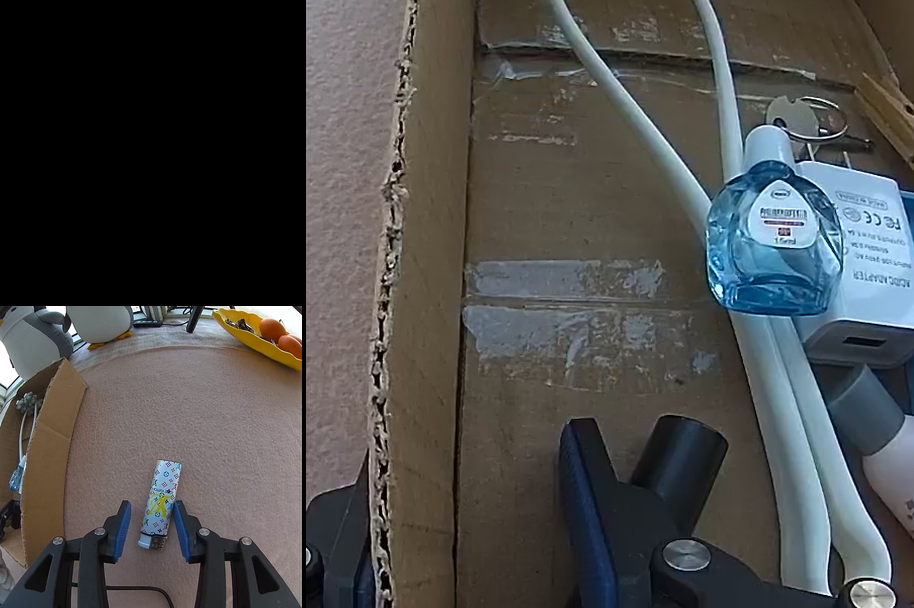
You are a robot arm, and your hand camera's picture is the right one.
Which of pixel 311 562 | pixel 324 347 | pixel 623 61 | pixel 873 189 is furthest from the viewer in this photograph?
pixel 623 61

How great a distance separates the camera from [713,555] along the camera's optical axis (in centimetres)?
8.3

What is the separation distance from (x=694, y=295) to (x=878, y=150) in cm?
9.4

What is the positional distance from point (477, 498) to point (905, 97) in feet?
0.604

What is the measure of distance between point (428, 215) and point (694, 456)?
6.8 centimetres

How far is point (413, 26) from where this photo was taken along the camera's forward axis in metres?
0.096

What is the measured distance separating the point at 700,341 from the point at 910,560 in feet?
0.265

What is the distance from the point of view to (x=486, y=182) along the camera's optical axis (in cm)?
15.6

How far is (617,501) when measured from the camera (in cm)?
9.6

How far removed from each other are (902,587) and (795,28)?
18.5 cm

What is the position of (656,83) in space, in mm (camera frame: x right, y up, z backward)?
(16, 65, -181)

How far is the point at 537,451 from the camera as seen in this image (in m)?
0.131

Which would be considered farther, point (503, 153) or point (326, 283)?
point (503, 153)

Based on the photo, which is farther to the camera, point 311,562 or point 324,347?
point 324,347

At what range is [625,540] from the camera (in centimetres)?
8.7

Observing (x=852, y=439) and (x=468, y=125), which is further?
(x=468, y=125)

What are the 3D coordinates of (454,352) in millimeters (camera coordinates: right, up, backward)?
(-32, -10, -127)

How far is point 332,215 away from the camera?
5.76 inches

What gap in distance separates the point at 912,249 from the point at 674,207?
0.064m

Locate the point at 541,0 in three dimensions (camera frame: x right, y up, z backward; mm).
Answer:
(-19, 97, -184)

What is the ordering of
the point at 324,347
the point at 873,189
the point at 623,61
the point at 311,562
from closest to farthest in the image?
the point at 311,562
the point at 324,347
the point at 873,189
the point at 623,61

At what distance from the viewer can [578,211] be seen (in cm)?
15.8

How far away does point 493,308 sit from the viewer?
0.465 ft
